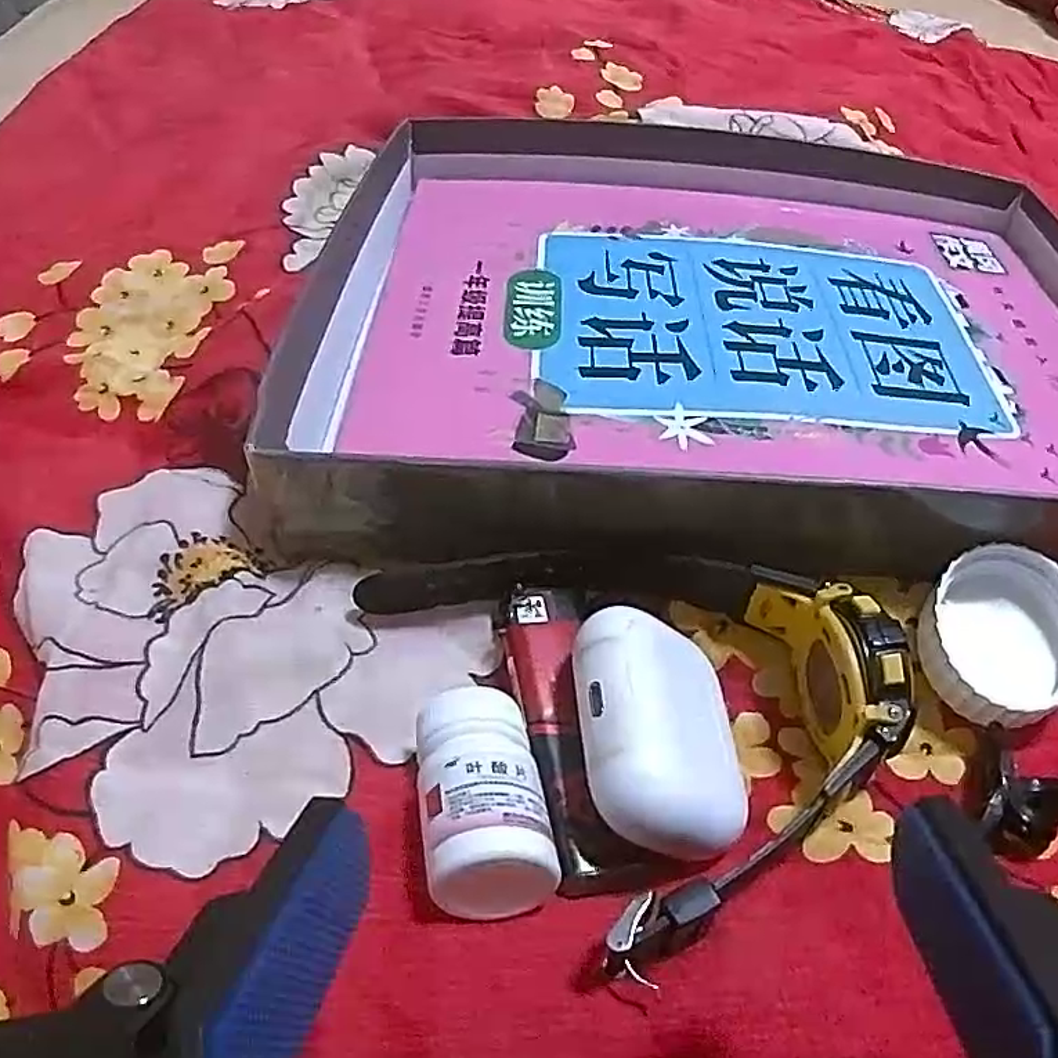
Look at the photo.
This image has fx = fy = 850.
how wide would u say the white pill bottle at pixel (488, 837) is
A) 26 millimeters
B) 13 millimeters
A
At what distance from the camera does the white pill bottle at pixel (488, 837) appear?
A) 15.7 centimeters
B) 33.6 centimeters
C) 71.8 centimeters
A
